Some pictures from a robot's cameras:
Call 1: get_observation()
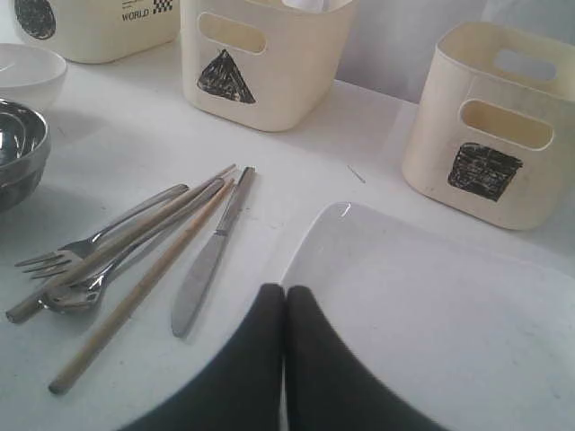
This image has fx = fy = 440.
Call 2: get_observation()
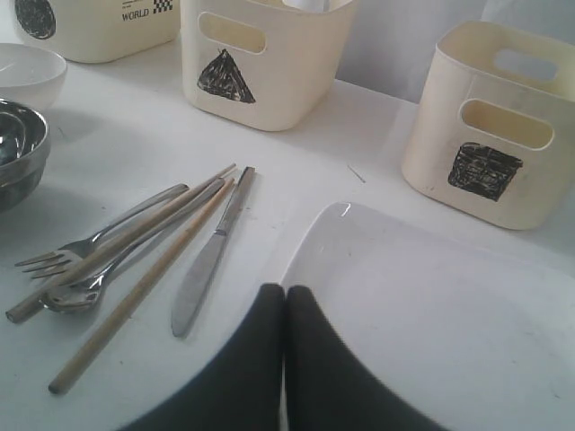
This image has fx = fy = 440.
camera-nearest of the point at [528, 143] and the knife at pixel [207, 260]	The knife at pixel [207, 260].
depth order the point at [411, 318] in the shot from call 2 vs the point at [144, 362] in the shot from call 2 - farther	The point at [411, 318] in the shot from call 2.
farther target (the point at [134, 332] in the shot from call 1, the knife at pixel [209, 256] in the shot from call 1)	The knife at pixel [209, 256] in the shot from call 1.
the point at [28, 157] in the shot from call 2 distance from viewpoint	33.8cm.
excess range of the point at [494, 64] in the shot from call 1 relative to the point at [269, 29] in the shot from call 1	16.1cm.
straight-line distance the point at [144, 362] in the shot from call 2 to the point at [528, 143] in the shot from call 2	39.4cm.
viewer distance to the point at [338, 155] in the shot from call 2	55.8cm.
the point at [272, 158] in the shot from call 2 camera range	52.4cm.
